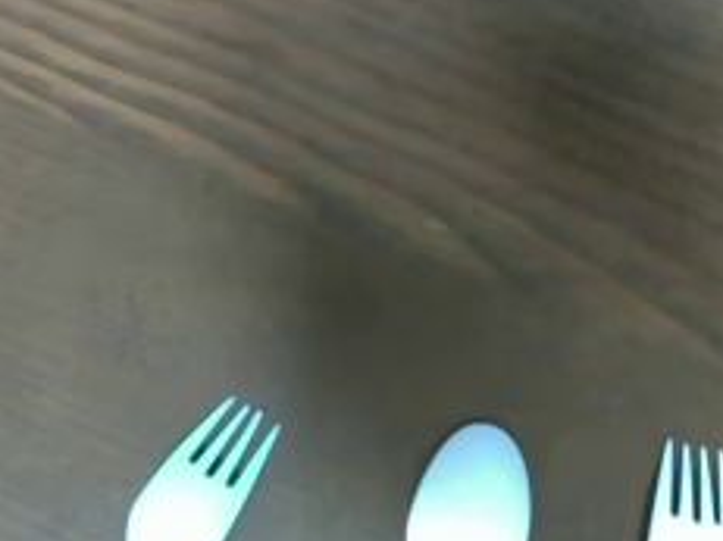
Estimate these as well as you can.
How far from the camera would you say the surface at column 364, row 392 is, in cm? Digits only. 29.5
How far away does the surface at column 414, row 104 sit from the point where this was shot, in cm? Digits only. 32.2
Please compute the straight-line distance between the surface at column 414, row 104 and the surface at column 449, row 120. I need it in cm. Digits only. 1.2
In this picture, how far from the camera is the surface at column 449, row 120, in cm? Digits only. 32.1
